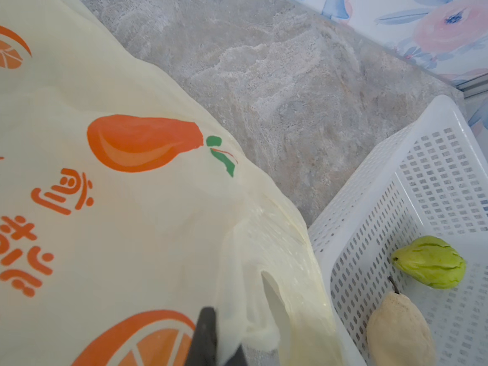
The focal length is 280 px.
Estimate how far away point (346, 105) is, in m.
0.432
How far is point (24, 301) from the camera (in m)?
0.189
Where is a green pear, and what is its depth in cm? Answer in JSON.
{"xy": [429, 260], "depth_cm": 39.3}
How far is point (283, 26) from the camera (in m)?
0.398
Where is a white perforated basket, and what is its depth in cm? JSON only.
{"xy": [420, 189], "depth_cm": 45.6}
